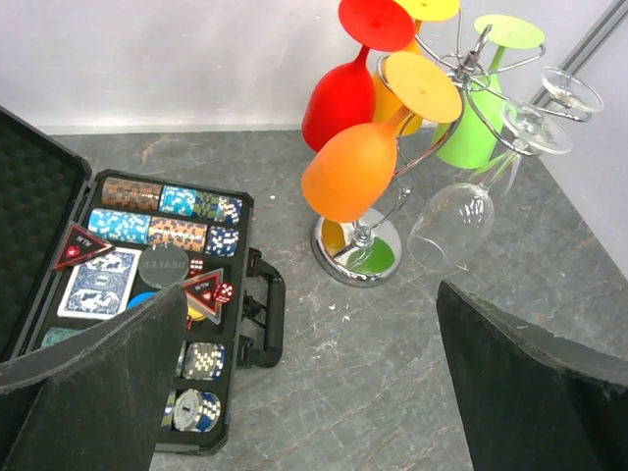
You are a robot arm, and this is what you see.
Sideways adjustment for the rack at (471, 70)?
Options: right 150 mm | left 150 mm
right 150 mm
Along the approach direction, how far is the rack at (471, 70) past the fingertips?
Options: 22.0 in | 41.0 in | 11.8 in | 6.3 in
11.8 in
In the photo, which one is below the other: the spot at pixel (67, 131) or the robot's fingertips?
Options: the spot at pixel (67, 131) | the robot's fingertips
the robot's fingertips
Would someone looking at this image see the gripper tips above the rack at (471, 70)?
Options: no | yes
no
